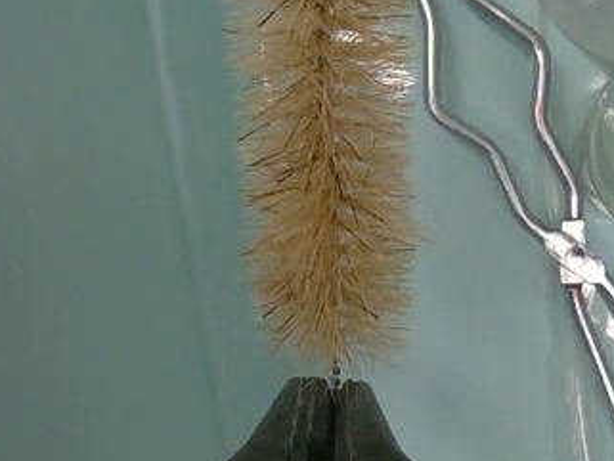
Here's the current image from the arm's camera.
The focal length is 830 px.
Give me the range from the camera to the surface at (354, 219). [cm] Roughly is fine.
12 centimetres
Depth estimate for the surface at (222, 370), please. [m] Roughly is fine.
0.22 metres
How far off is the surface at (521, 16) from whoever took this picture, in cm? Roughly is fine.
23 centimetres
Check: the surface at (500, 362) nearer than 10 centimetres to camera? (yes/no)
No
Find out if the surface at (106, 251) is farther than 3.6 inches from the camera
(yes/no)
Yes
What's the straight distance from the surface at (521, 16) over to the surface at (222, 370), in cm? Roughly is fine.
13 centimetres
